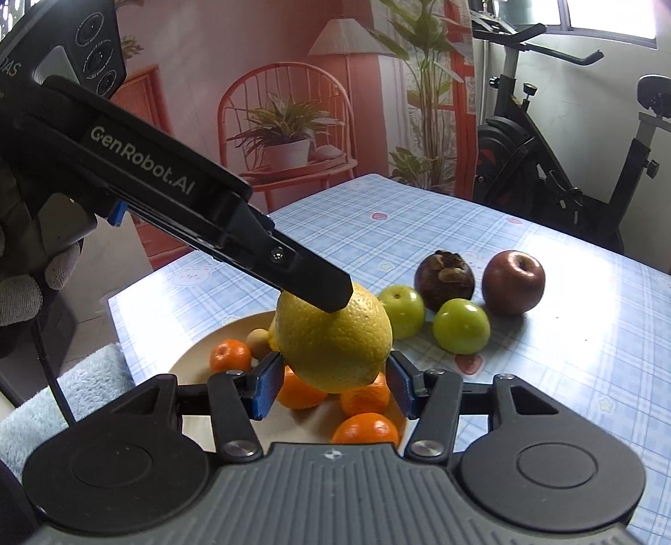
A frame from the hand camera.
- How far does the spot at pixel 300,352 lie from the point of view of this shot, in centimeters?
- Close to 12.4 cm.
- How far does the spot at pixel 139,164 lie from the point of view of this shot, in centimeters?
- Close to 6.8 cm.
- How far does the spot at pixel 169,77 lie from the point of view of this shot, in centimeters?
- Close to 66.9 cm.
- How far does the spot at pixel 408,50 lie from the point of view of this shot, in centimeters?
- Close to 83.2 cm.
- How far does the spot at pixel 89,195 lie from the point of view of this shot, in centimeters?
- Close to 9.5 cm.
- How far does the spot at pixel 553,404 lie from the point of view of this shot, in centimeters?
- Close to 6.4 cm.
